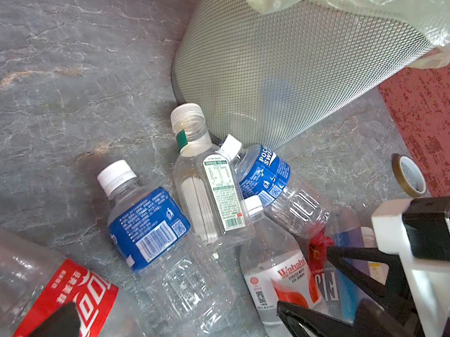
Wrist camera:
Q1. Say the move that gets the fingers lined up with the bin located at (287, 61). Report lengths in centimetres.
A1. Move 7.0 cm to the right and 4.5 cm up to align with the bin located at (287, 61).

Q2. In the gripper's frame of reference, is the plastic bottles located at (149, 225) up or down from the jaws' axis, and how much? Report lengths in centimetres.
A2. For the arm to point straight at the plastic bottles located at (149, 225), its up/down shift in the gripper's frame is 6.4 cm down.

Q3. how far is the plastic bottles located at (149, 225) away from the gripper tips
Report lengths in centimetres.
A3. About 15.0 cm.

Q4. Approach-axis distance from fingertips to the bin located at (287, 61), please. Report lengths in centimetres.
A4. Around 21.2 cm to go.

